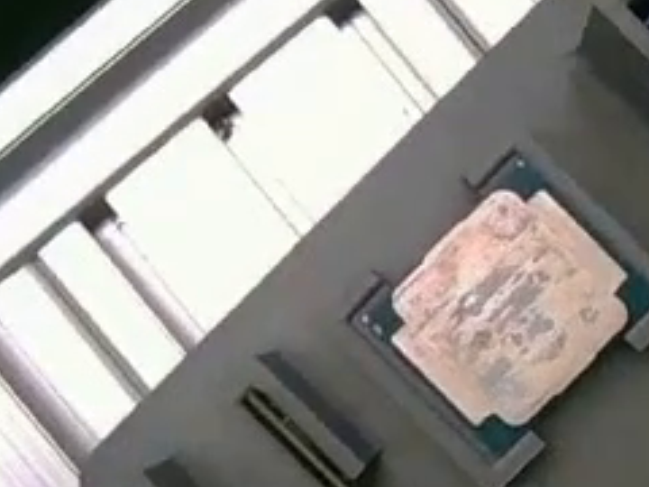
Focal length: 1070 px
(1) Is a right pan the correct fix for the square silver processor chip at pixel (509, 304) being off-centre?
Options: no | yes
Solution: yes
(2) Would the square silver processor chip at pixel (509, 304) survive a crop that discards the left half of the image?
Options: no | yes
Solution: yes
